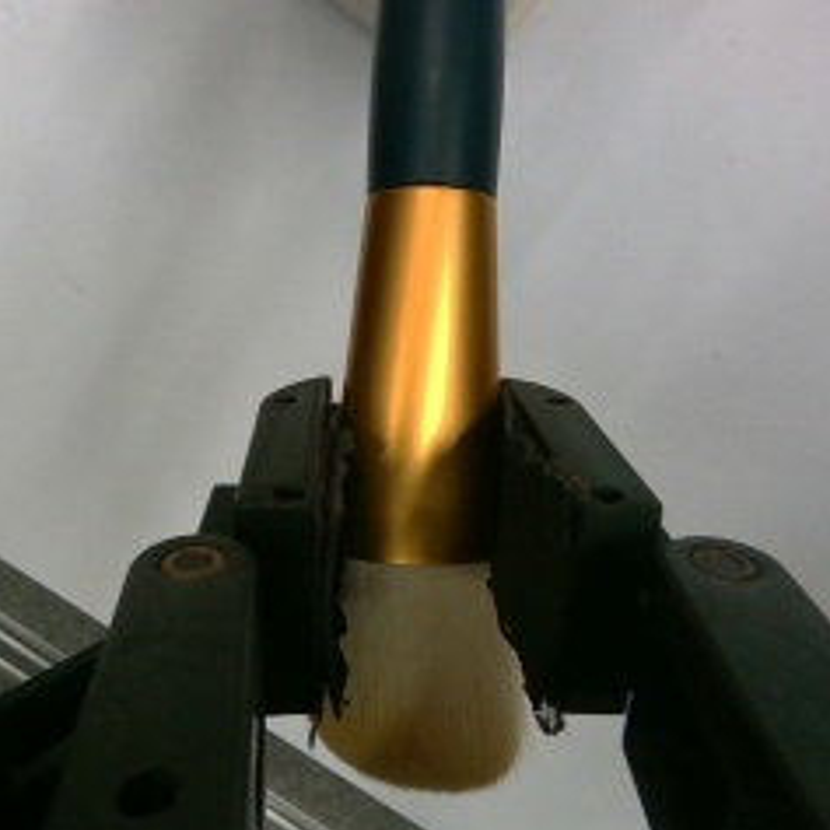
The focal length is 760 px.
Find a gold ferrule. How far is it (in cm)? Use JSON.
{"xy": [425, 351], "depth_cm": 9.8}
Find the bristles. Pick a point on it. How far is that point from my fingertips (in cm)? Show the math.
Where the fingertips would meet: at (407, 471), depth ≈ 11.4 cm
Bristles: at (425, 702), depth ≈ 9.3 cm
Forward = object depth − fingertip depth = 9.3 − 11.4 = -2.1 cm
Right of the fingertips ≈ 0.1 cm
Down from the fingertips ≈ 2.7 cm
Distance = √(forward² + right² + down²) = √((-2.1)² + 0.1² + 2.7²) = 3.4 cm
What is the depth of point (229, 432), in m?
0.288
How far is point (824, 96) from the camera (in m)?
0.232
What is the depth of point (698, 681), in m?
0.061
